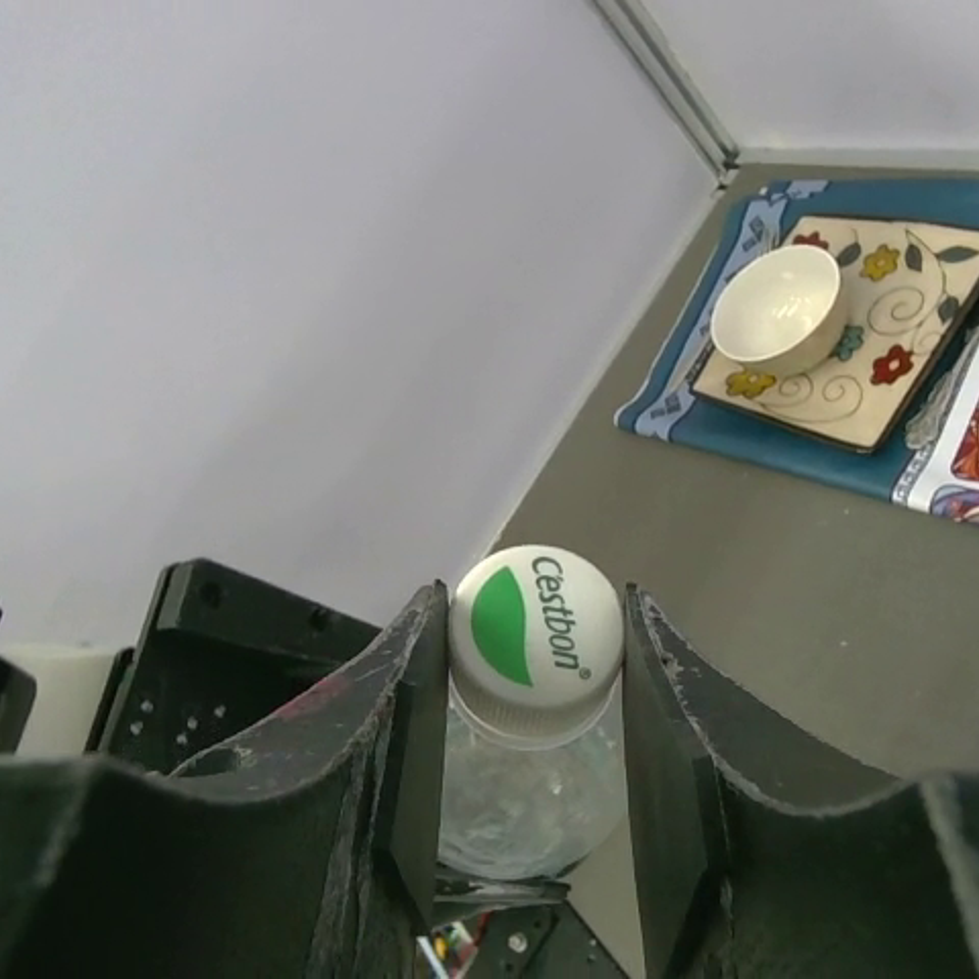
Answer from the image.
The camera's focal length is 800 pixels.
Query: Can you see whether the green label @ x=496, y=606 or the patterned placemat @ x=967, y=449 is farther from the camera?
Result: the patterned placemat
